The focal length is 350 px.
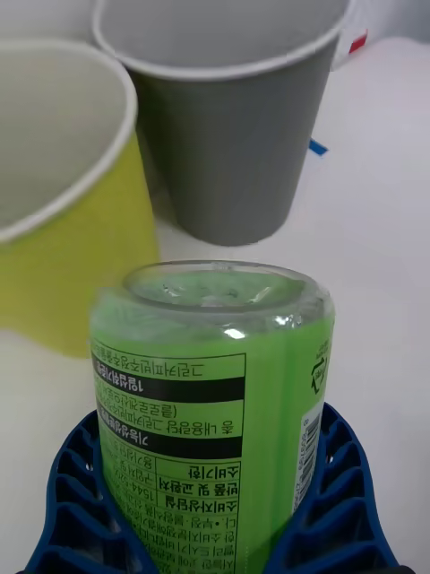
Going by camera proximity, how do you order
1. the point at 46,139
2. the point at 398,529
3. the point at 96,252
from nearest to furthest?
the point at 96,252
the point at 398,529
the point at 46,139

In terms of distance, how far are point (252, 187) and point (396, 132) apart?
1.085 ft

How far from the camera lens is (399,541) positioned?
270mm

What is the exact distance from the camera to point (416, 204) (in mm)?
455

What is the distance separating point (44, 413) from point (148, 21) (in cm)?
39.6

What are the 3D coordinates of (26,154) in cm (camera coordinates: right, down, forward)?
(-17.6, -12.6, 32.8)

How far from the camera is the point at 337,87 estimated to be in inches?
24.11

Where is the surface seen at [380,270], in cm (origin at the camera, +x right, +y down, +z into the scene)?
(19.5, -2.2, 41.0)

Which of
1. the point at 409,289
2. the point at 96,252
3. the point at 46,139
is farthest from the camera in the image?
the point at 409,289

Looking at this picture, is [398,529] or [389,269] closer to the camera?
[398,529]

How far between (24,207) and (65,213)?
20.9 cm

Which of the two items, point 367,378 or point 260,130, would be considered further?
point 367,378

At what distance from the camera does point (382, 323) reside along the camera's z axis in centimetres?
37.4

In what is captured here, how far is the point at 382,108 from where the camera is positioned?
1.864 ft

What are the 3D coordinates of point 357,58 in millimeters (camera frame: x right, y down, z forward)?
(267, -426, 645)

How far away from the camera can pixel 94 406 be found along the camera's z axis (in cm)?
36.4

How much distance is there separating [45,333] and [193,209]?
0.670ft

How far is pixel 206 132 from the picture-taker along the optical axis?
284 millimetres

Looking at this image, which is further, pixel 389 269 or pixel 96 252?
pixel 389 269

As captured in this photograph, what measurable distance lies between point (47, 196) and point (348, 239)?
13.92 inches

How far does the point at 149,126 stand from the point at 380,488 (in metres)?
0.368

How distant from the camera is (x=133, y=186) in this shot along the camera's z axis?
0.807 feet

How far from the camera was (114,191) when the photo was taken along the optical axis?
0.716 feet
